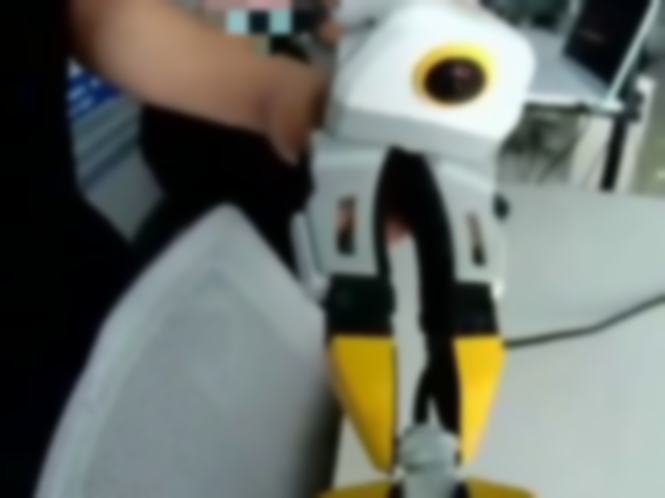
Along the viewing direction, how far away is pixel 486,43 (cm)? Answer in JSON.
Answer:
{"result_cm": 10.5}
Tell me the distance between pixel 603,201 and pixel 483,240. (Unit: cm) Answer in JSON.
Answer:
{"result_cm": 47.7}
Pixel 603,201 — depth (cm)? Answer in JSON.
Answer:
{"result_cm": 46.2}
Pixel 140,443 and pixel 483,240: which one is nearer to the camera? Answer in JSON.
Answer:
{"result": "pixel 483,240"}
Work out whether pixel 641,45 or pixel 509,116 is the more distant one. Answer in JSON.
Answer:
{"result": "pixel 641,45"}
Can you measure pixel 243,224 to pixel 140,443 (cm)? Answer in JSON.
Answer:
{"result_cm": 18.8}
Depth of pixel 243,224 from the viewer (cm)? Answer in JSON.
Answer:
{"result_cm": 31.0}
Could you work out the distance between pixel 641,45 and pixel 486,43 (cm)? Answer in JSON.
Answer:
{"result_cm": 48.0}
